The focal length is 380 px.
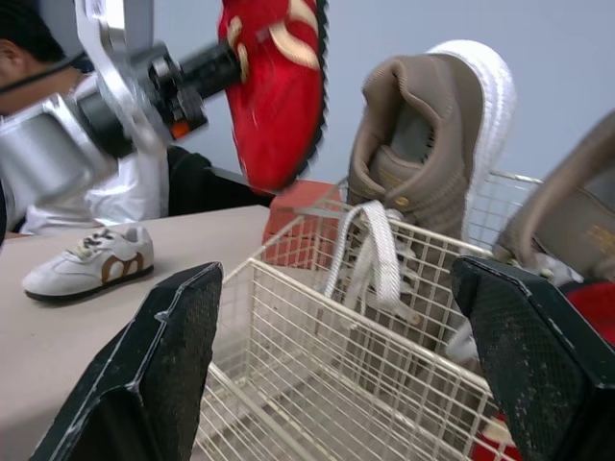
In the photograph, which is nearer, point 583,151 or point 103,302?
point 583,151

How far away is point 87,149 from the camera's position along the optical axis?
0.715 feet

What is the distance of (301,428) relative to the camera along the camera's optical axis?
30.7 cm

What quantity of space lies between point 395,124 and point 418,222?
0.234 feet

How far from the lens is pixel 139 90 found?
211 millimetres

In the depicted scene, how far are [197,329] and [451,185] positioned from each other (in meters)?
0.20

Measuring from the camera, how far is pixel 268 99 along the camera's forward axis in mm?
206

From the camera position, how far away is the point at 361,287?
25.9cm

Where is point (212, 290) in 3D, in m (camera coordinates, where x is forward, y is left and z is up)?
(0.095, 0.024, -0.014)

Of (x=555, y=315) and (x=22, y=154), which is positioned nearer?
(x=555, y=315)

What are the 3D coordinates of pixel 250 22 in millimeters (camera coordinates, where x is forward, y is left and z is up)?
(195, 29, 112)

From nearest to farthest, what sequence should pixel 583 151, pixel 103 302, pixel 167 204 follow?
pixel 583 151 < pixel 103 302 < pixel 167 204

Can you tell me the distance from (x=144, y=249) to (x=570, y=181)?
47.0cm

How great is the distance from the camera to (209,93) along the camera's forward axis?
229 millimetres

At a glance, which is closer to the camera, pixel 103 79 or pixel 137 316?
pixel 137 316

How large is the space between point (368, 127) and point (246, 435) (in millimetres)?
251

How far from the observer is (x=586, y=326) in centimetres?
6.4

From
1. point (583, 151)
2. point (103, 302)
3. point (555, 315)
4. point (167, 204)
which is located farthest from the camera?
point (167, 204)

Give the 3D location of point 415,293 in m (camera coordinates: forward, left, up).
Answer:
(0.255, -0.075, -0.040)

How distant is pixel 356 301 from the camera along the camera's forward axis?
0.871 ft

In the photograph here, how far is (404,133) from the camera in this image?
0.26 m

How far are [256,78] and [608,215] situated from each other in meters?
0.20

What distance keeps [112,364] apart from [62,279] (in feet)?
1.49
